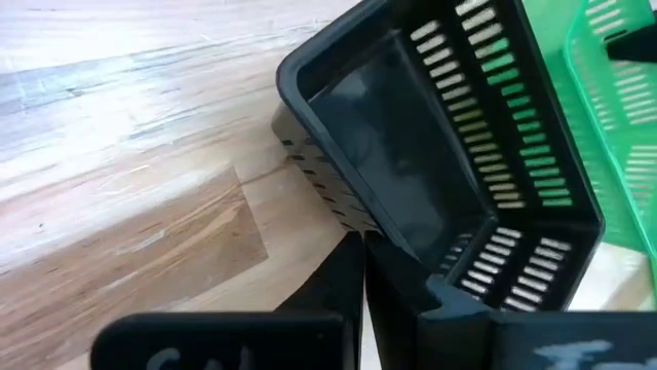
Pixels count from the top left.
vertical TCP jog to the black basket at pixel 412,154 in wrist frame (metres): up: 0.016
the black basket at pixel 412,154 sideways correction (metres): right: 0.029
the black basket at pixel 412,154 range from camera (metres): 0.161
